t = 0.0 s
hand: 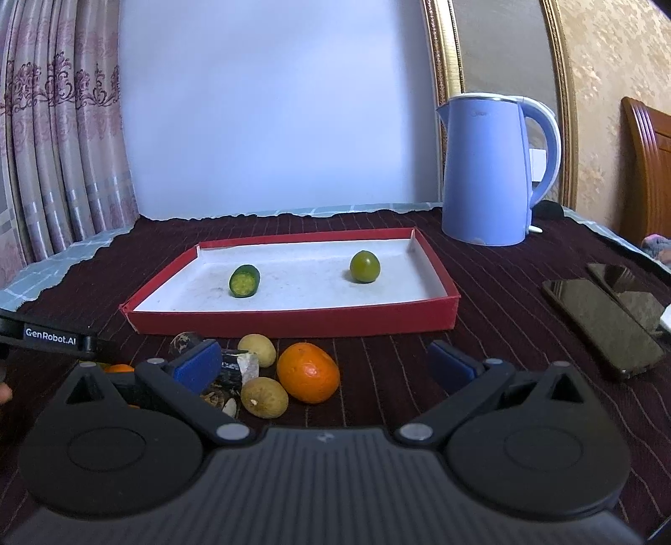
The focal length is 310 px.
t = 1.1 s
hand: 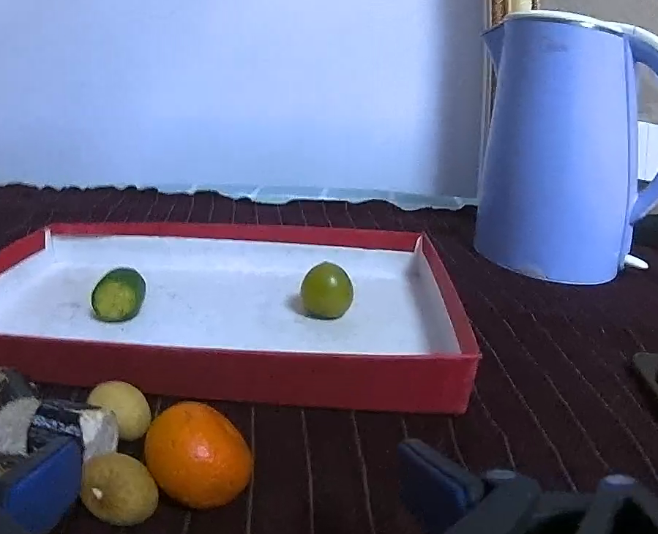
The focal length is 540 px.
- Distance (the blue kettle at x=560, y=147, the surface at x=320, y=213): 0.275 metres
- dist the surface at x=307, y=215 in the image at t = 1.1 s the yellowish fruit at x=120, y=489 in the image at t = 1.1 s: 0.446 metres
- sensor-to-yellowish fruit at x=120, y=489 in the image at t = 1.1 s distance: 0.174 metres
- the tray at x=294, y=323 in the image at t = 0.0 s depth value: 0.257 metres
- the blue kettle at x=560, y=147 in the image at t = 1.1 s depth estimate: 0.435 metres
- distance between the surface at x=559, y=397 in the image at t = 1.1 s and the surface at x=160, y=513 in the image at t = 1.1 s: 0.217 metres
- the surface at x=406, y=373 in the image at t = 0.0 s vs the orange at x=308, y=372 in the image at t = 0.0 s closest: the orange at x=308, y=372 in the image at t = 0.0 s
